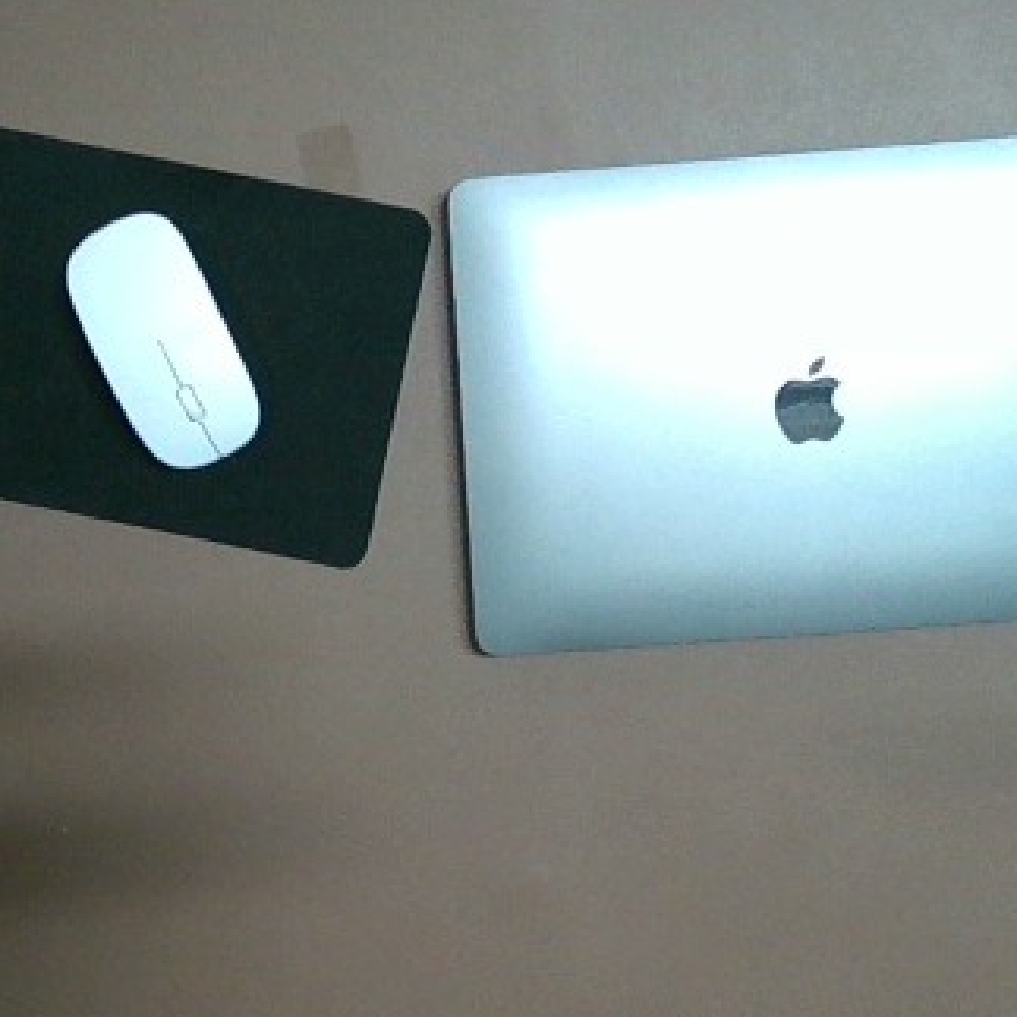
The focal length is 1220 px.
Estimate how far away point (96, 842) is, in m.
0.58
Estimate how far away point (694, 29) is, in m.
0.52
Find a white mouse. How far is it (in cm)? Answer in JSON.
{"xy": [152, 325], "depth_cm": 52.3}
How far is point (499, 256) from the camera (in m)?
0.53
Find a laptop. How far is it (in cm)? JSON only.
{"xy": [782, 395], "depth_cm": 53.6}
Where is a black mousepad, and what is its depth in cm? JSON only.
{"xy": [316, 272], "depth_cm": 53.9}
